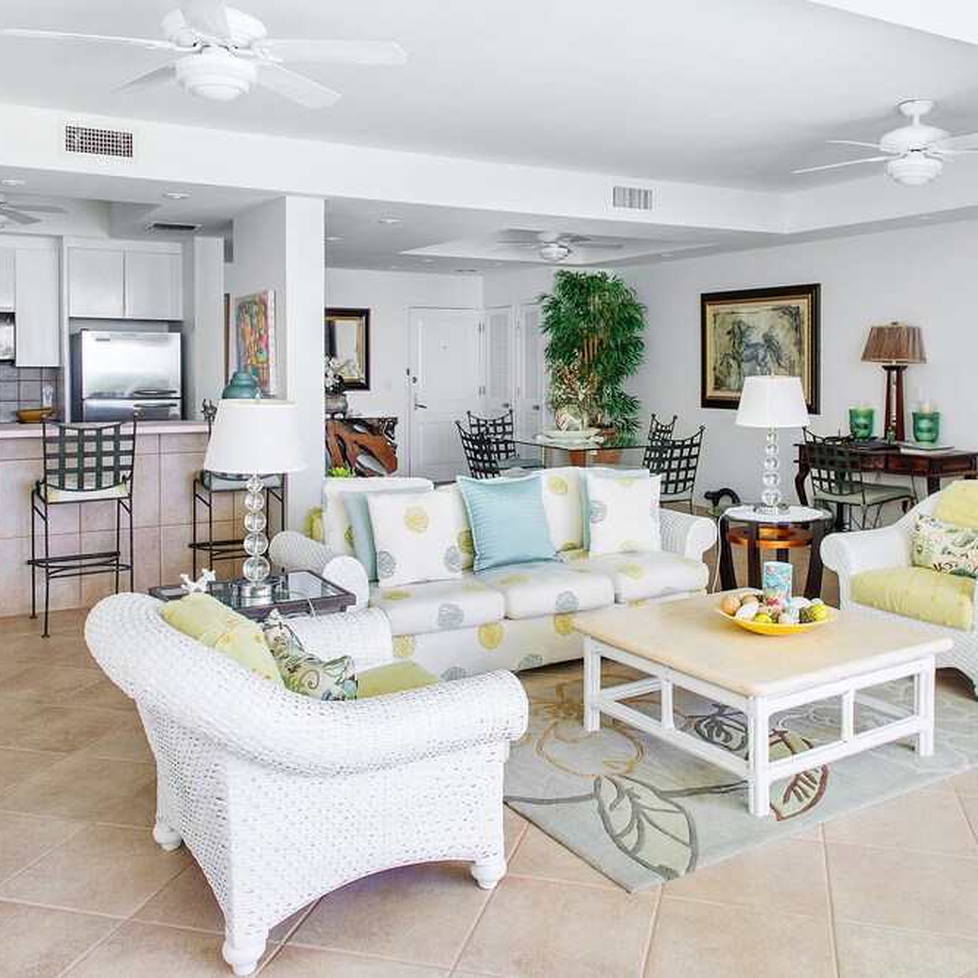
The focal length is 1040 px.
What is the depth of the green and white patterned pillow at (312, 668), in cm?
257.2
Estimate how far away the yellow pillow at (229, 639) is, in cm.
248.6
